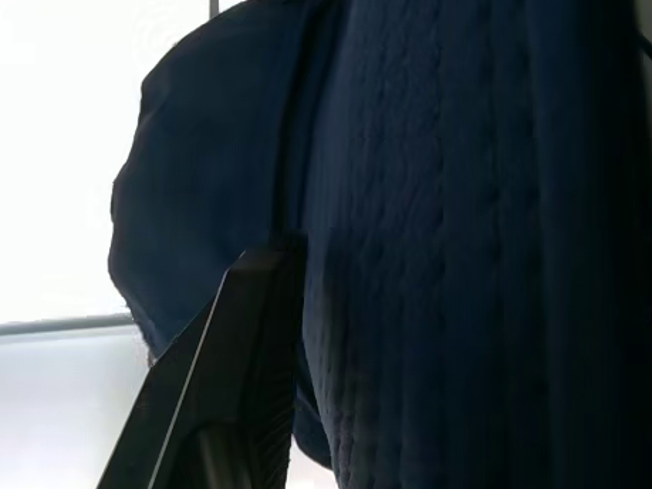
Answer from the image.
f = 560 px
> Find the depth of the spot at 233,269.
approx. 79 mm
> Distance of the spot at 468,145 from the lens?
approx. 60 mm
> Range to the brim near 473,219?
approx. 59 mm
> What's the distance from my viewpoint to the spot at 490,229?
approx. 58 mm
> Distance of the brim near 473,219 relative to the spot at 233,269?
approx. 36 mm
> What's the distance to the spot at 472,213 from the camera position?
approx. 59 mm
> Is the separation between the spot at 441,310 and the camera under 43 mm?
nope
